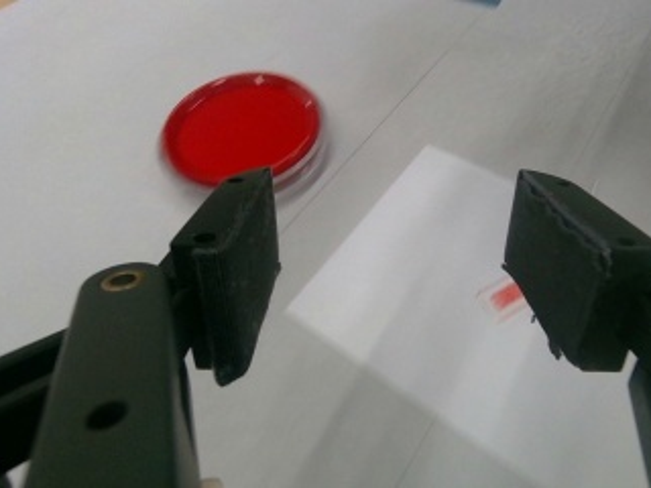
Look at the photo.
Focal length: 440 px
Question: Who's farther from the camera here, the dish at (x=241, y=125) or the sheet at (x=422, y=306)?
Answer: The dish

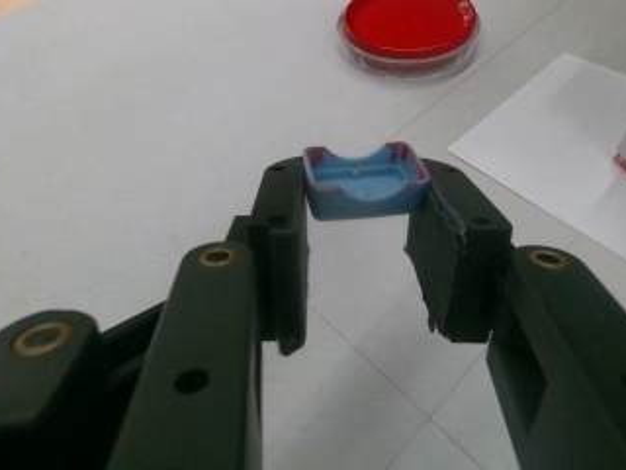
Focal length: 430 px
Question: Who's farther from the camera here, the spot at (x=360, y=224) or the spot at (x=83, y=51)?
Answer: The spot at (x=83, y=51)

